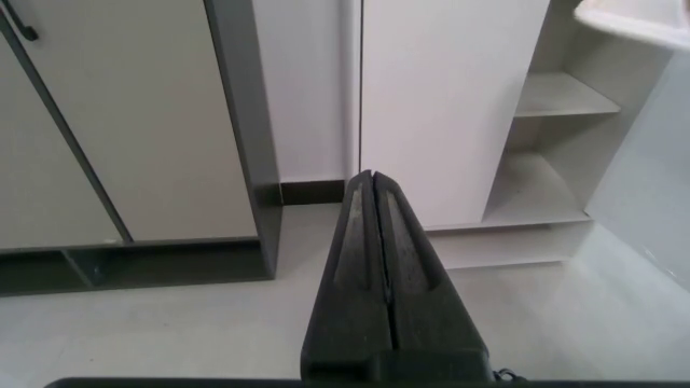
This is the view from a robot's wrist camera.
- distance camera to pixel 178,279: 29 in
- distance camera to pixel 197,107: 20 in
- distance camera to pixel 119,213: 24 in
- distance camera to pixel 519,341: 26 in
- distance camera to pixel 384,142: 22 in
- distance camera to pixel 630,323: 27 in
